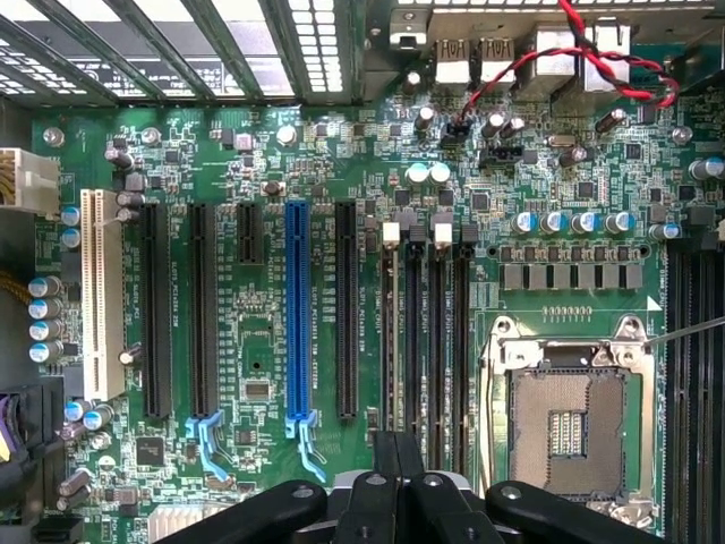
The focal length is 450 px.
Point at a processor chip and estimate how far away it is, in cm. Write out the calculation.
Position in the image: (568, 413)
Edges: (511, 434), (621, 435)
Span in the image = √((621 - 511)² + (435 - 434)²) = 110 px
Actual span ≈ 4.9 cm
Distance = focal length · actual span / span in the image = 450 · 4.9 / 110 = 20.0 cm
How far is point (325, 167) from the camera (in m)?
0.194
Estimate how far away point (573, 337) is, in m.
0.195
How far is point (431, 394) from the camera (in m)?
0.194
